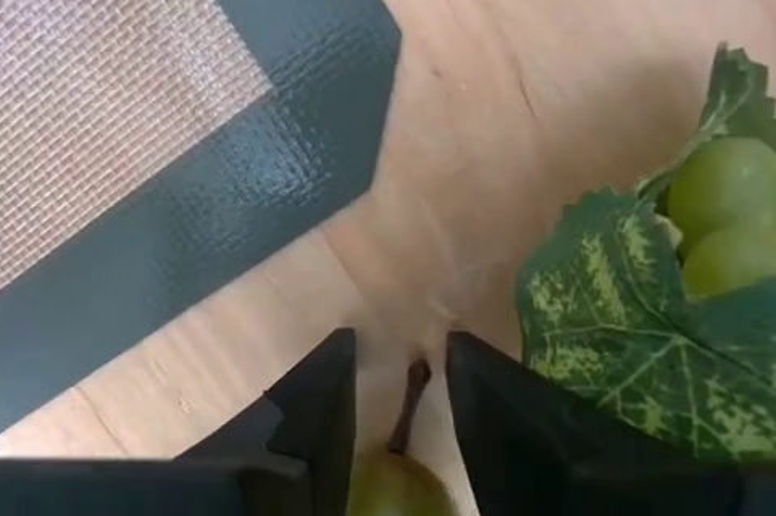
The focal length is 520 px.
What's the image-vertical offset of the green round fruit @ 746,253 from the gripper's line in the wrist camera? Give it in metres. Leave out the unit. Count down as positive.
-0.037
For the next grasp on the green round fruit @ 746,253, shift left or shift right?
right
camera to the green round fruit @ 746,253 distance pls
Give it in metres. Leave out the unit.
0.059
